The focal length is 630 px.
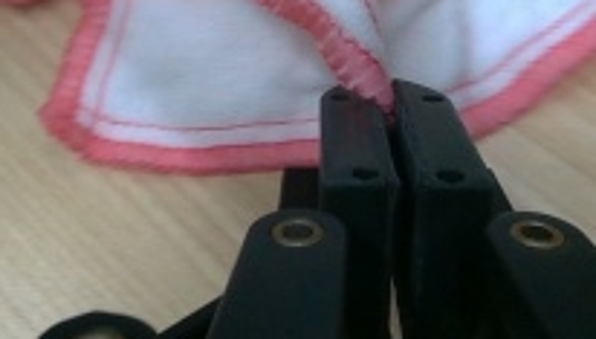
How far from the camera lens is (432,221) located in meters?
0.08

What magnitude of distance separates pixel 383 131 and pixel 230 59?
4.6 centimetres

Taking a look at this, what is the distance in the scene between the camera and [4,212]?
0.421 ft

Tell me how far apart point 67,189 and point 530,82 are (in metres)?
0.10

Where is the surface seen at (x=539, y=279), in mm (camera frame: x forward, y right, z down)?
(64, 24, 11)

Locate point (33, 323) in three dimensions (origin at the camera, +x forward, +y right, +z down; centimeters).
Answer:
(11.9, -4.8, 2.8)

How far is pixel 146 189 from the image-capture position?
0.13 m

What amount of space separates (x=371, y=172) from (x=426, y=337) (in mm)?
21

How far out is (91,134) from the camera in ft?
0.44

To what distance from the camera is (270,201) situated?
0.13 metres

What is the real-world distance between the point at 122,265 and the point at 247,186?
2.8cm

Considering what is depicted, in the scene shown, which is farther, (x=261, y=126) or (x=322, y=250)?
(x=261, y=126)

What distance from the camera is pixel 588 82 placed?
0.448ft

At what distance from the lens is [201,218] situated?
12.7 cm

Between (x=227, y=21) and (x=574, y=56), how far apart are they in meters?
0.07

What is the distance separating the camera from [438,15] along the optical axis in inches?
5.15

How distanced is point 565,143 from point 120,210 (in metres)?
0.09

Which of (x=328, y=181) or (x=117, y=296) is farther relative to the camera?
(x=117, y=296)

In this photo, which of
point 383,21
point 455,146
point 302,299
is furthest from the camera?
point 383,21

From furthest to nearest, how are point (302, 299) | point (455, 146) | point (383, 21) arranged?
point (383, 21) > point (455, 146) > point (302, 299)

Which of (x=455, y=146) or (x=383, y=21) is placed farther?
(x=383, y=21)

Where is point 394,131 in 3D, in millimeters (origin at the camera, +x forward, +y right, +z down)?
(94, 15, -6)

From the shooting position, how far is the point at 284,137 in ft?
0.39
